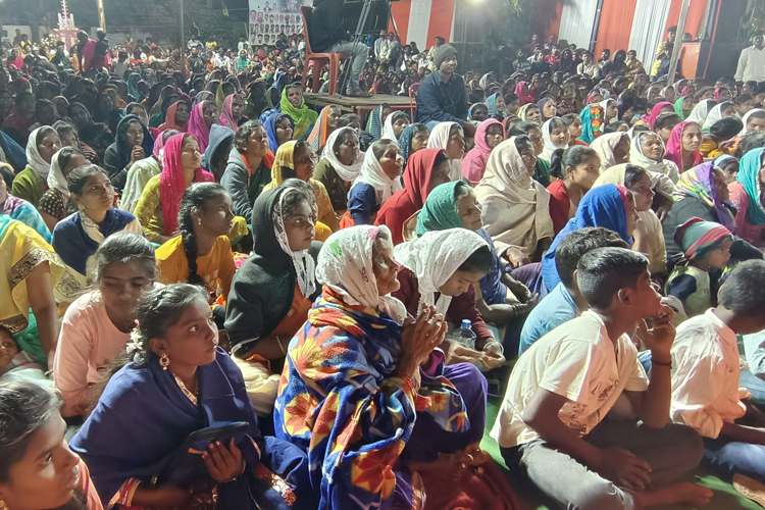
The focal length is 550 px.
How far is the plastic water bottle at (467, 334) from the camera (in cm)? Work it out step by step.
Opposite edges: (467, 319), (467, 348)
Physical span ≈ 13.5 cm
Span in the image = 348 - 319 = 29 px
Depth = focal length · physical span / span in the image = 550 · 13.5 / 29 = 256.0 cm
